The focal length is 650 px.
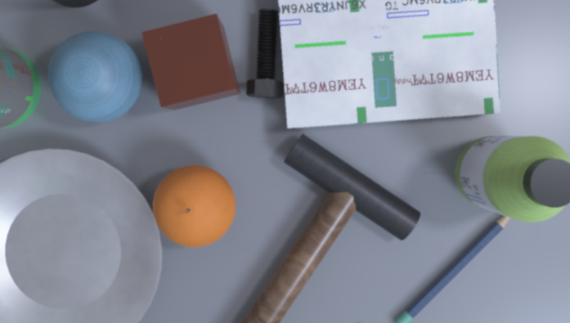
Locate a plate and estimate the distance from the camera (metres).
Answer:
[55, 254], 0.513 metres

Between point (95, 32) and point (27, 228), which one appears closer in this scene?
point (95, 32)

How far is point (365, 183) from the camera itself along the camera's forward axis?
490mm

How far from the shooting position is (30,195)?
50.9cm

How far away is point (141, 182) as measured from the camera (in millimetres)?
515

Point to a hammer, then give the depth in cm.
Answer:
[318,237], 49.1 cm

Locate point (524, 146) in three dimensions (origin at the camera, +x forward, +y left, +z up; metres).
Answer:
(0.420, -0.156, 0.010)

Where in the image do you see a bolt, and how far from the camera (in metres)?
(266, 59), 0.493 metres

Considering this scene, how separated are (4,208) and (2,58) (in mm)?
124

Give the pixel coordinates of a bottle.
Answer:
(517,177)

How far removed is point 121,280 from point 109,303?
0.020m

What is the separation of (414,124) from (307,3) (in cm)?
12.7

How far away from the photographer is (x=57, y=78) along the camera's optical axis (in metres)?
0.451

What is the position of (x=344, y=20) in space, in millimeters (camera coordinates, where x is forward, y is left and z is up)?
(478, -44, 104)

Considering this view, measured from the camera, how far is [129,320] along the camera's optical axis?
499 millimetres

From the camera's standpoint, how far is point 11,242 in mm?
513

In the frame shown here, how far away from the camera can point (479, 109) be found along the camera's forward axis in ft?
1.577

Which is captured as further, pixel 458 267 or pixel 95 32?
pixel 458 267

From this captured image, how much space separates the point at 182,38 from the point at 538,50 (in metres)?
0.278

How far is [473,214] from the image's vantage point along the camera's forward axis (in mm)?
515
